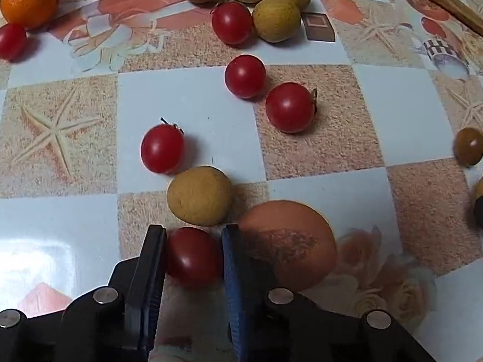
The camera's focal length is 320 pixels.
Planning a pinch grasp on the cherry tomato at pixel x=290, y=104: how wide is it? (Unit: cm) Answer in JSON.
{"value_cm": 2.3}
